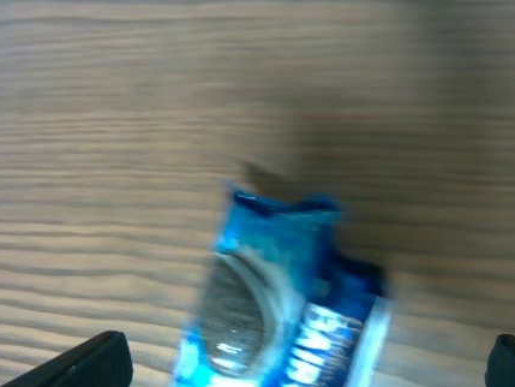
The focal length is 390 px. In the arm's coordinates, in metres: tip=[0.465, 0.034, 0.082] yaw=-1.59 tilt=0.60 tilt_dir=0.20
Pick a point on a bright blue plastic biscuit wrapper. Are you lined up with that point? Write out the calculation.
Bright blue plastic biscuit wrapper: pixel (285, 334)
Where the gripper would land, going straight down: (325, 321)
Error right in the picture ≈ -0.015 m
Error up in the picture ≈ -0.004 m
Picture right, in the arm's axes = (cos(yaw), sin(yaw)) = (cos(-1.59), sin(-1.59)) = (-0.019, -1.000)
Picture up, in the arm's axes = (-sin(yaw), cos(yaw)) = (1.000, -0.019)
Move = error right * picture right + error up * picture up = -0.015 * (-0.019, -1.000) + (-0.004) * (1.000, -0.019) = (-0.004, 0.015) m
Goal = tip + move = (0.465, 0.034) + (-0.004, 0.015) = (0.461, 0.049) m
Length of the move = sqrt((-0.004)^2 + 0.015^2) = 0.016 m
Lined up (within 0.02 m)? 0.016 < 0.02, so yes
